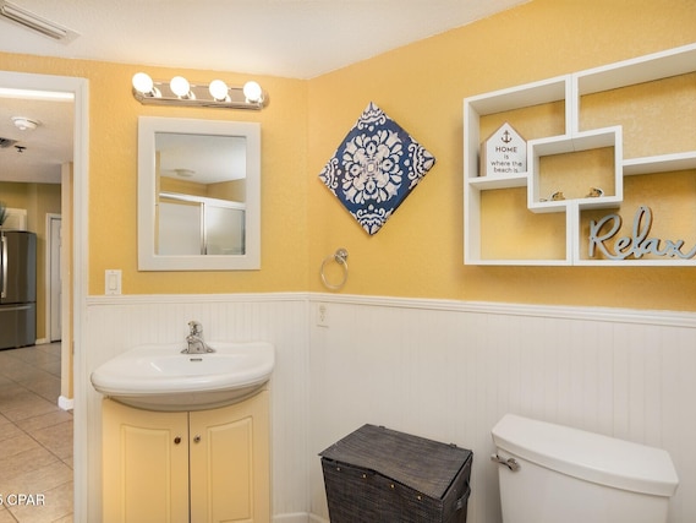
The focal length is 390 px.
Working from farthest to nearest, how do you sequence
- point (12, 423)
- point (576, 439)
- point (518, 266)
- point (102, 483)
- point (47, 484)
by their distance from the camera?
point (12, 423) > point (47, 484) > point (102, 483) > point (518, 266) > point (576, 439)

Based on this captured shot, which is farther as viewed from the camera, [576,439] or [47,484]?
[47,484]

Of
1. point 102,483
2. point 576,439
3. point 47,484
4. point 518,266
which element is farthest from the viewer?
point 47,484

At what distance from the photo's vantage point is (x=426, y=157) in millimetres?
1589

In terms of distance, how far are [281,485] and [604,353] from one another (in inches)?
60.0

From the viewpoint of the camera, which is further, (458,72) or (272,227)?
(272,227)

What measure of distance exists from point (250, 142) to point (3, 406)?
3481mm

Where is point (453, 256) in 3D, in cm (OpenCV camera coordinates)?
(42, -2, 153)

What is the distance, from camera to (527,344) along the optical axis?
137cm

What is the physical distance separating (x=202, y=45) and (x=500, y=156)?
1.31 meters

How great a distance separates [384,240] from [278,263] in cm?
55

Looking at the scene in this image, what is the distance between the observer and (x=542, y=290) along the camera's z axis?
1349 mm

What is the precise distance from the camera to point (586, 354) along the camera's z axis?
127 centimetres

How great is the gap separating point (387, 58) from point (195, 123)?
36.5 inches

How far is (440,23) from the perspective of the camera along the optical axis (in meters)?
1.51

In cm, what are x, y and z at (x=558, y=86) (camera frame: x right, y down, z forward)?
(68, -56, 124)

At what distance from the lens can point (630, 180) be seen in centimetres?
120

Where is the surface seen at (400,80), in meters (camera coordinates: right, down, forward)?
(0.23, -0.79, 1.68)

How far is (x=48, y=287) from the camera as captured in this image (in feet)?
18.5

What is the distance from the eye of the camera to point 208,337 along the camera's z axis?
1825mm

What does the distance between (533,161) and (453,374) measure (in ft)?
2.76

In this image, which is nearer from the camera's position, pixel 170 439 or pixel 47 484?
pixel 170 439

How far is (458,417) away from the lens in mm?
1508
